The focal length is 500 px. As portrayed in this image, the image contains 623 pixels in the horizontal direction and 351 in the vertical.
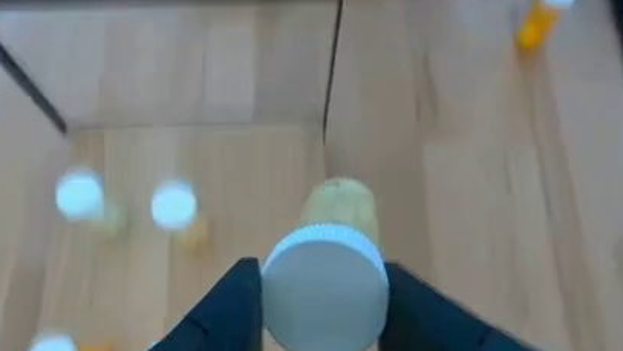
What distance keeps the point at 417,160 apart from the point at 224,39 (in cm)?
20.9

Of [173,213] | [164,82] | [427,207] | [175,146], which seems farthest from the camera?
[164,82]

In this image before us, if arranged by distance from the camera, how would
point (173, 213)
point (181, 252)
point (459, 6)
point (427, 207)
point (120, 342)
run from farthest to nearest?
point (459, 6), point (427, 207), point (181, 252), point (120, 342), point (173, 213)

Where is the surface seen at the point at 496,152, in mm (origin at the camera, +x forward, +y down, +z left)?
(429, -19, -155)

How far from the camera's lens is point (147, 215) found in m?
0.350

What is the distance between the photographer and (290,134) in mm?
380

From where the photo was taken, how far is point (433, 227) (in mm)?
400

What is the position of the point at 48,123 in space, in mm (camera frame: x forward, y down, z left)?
(427, -46, 233)

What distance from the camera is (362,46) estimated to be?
1.537ft

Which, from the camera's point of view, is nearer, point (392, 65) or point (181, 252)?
point (181, 252)

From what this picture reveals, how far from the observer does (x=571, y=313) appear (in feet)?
1.235

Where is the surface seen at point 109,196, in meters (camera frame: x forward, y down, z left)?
(0.353, 0.016, 0.148)

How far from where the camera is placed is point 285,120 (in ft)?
1.262

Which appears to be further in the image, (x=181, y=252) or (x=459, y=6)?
(x=459, y=6)

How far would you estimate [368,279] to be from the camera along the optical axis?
0.313 ft

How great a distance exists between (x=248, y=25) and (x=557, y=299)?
35.3cm

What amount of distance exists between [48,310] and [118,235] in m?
0.068

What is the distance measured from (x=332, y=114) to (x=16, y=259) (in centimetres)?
28.9

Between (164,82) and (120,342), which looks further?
(164,82)

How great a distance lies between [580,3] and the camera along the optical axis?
1.628 ft

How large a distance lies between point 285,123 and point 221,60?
116mm

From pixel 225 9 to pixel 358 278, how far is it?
0.433 m

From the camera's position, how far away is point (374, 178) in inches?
16.38
